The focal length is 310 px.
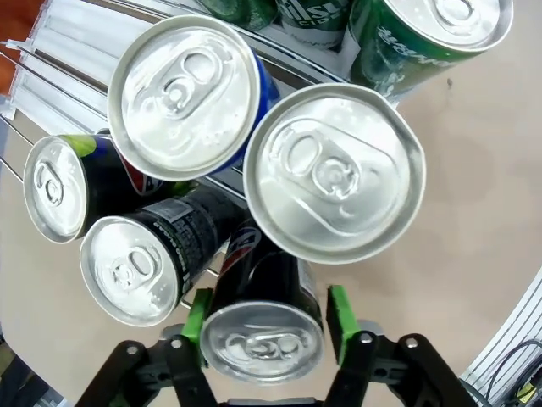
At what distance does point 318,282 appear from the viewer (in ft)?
0.80

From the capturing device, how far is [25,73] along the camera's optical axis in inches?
9.26

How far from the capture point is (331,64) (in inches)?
7.90

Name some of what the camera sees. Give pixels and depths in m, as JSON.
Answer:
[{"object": "dark can", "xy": [262, 339], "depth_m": 0.108}]

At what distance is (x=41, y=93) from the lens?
0.24 meters

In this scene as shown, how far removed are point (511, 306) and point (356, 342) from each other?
0.25 meters

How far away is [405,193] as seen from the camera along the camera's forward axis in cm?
8.6

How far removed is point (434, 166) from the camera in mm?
212

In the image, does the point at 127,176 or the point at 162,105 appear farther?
the point at 127,176

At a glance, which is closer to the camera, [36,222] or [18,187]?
[36,222]

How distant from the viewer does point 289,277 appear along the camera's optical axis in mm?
121

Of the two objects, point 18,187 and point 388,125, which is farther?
point 18,187

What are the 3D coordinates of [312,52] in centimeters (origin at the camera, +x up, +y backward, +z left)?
(11.1, -20.0, -2.8)

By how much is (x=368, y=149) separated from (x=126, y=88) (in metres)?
0.08

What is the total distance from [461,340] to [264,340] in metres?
0.24

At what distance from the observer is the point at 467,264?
22.4 centimetres

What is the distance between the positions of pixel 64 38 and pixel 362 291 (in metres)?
0.37

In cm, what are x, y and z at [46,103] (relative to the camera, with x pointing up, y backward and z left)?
(10.4, -23.9, 23.3)
